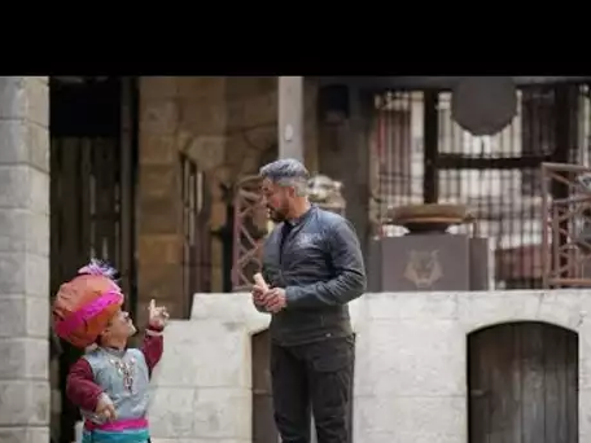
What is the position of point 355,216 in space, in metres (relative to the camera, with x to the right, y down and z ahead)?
(0.54, -0.04, 16.04)

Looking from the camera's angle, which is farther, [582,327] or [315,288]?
[582,327]

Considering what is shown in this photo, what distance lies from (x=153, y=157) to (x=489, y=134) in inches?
126

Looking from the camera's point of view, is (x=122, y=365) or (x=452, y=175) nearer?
(x=122, y=365)

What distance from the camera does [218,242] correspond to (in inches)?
648

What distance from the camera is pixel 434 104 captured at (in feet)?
59.3

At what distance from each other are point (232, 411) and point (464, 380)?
1.27m

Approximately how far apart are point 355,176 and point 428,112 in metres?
2.13

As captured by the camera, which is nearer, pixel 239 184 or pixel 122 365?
pixel 122 365

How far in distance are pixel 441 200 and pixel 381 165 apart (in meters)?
0.73

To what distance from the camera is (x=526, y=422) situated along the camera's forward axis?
9733mm

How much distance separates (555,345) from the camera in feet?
31.9

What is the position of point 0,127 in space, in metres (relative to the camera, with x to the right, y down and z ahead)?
(-1.78, -0.57, 10.76)

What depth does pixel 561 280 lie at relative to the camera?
10.2 meters

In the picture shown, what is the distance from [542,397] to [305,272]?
2.93 meters

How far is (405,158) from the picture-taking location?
1953cm

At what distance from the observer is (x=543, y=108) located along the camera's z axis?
1820 cm

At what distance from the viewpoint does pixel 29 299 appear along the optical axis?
10679 mm

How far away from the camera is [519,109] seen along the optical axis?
1767cm

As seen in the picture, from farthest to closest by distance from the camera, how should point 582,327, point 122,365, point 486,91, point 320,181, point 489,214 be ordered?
point 489,214 → point 486,91 → point 320,181 → point 582,327 → point 122,365

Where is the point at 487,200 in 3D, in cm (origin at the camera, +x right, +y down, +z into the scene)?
(209, -23, 1927)

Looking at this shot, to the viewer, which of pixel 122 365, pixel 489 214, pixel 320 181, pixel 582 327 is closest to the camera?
pixel 122 365

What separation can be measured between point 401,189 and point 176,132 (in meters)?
3.24
